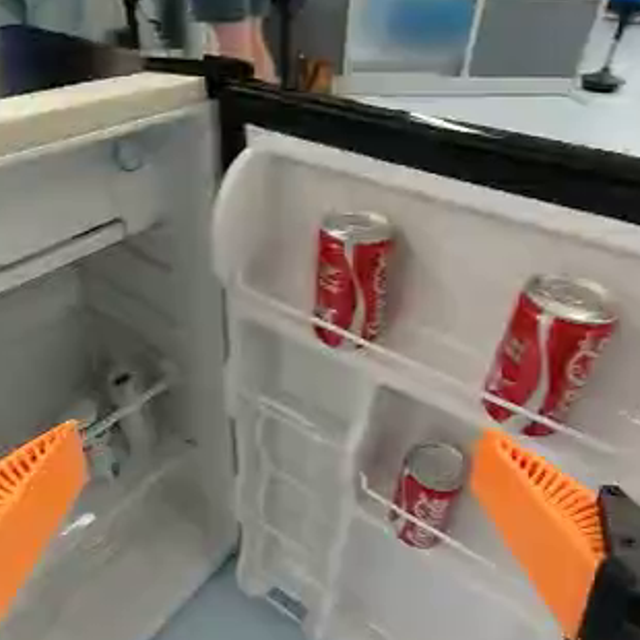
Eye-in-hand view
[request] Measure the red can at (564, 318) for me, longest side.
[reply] about 0.089 meters
